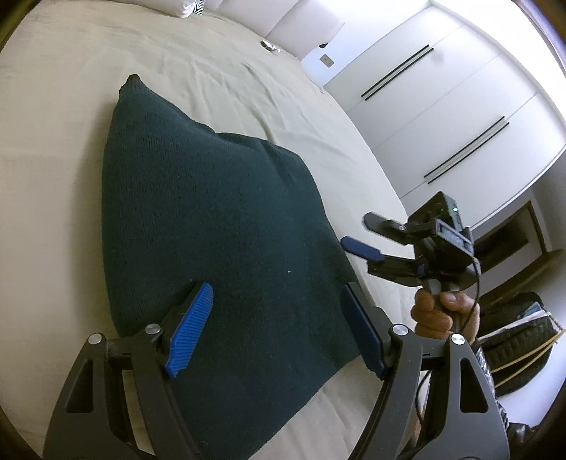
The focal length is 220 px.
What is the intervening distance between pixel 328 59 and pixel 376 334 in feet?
8.321

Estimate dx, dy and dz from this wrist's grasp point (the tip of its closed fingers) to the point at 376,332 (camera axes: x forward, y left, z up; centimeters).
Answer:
(-5.5, -4.1, -0.8)

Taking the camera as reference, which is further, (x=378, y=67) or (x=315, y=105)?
(x=378, y=67)

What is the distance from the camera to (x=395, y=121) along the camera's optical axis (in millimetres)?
1663

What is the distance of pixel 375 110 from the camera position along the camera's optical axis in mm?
1781

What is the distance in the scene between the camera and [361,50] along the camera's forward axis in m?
1.713

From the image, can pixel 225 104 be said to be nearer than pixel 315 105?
Yes

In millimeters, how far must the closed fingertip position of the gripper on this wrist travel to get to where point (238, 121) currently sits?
277

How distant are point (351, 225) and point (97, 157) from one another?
1.255 feet

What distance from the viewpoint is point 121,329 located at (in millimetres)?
87

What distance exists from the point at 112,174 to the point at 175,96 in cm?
19.5

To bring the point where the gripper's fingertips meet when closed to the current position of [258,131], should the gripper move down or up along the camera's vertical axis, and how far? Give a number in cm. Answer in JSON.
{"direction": "up", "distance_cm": 19.3}

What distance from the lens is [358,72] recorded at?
182.7 cm

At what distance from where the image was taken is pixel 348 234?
1.173ft

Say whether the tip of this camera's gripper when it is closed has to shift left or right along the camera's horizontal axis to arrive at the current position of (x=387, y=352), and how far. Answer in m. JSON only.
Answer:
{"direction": "right", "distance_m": 0.042}

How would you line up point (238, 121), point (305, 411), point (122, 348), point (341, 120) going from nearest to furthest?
point (122, 348) → point (305, 411) → point (238, 121) → point (341, 120)

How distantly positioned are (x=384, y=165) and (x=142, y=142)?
204.9cm

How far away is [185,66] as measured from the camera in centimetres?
30.6

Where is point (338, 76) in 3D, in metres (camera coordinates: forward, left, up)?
(1.995, -0.701, 1.721)

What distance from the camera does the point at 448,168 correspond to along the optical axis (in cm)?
138.5

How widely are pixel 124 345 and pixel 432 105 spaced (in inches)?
90.20

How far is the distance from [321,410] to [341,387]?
0.130 feet

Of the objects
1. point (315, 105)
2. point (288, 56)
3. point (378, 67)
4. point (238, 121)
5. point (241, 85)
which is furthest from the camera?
point (378, 67)

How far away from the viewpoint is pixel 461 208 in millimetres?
1327

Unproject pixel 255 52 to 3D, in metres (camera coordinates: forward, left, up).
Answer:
(0.752, 0.096, 0.794)

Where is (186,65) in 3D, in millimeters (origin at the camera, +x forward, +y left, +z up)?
(311, 176, 316)

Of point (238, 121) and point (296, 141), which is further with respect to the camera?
point (296, 141)
